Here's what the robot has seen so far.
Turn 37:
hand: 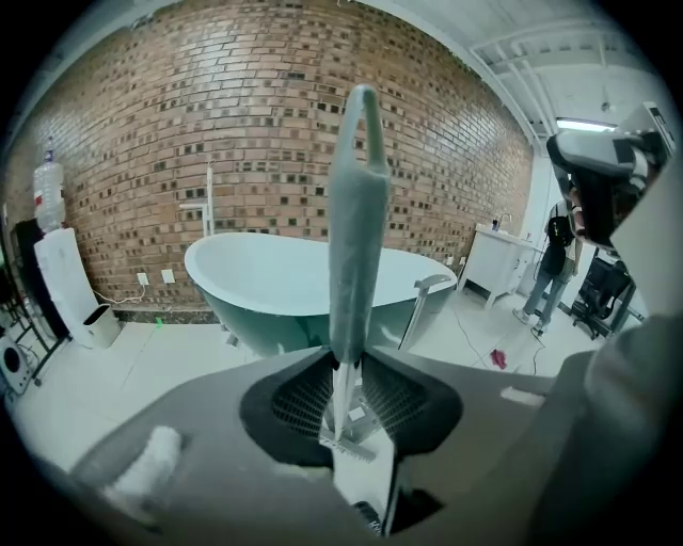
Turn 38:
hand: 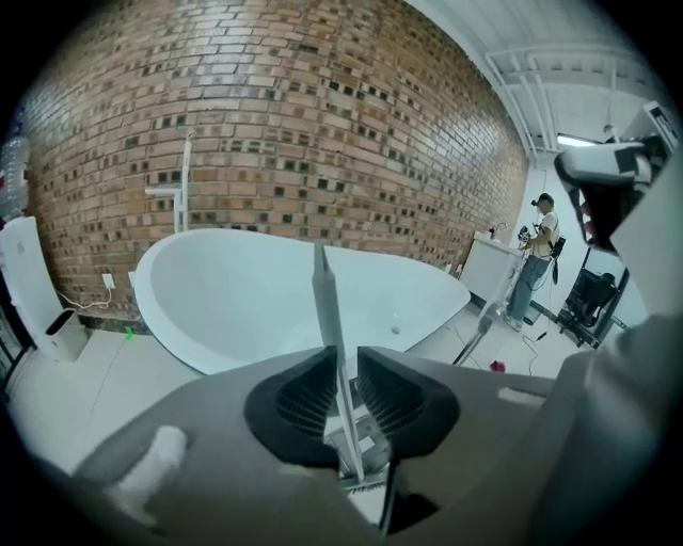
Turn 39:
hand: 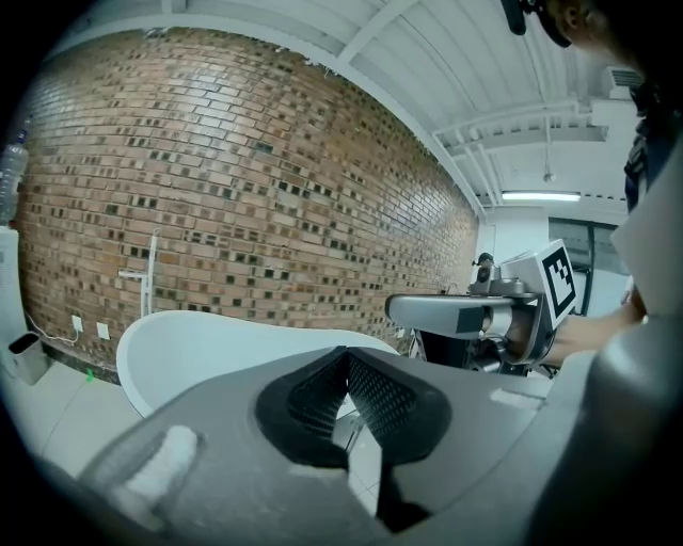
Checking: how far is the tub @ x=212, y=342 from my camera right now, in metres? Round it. 0.59 m.
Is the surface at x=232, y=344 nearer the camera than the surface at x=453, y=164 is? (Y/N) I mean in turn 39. Y.
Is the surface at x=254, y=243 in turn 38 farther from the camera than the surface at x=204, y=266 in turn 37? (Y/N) Y.
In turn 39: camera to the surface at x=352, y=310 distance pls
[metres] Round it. 1.18 m.
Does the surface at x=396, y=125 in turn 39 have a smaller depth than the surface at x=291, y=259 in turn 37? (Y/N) N.
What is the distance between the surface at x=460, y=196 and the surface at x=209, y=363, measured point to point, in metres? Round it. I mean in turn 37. 2.21 m.
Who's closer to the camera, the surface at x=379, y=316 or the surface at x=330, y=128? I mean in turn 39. The surface at x=330, y=128.
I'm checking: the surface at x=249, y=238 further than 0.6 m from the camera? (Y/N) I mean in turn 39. Y.
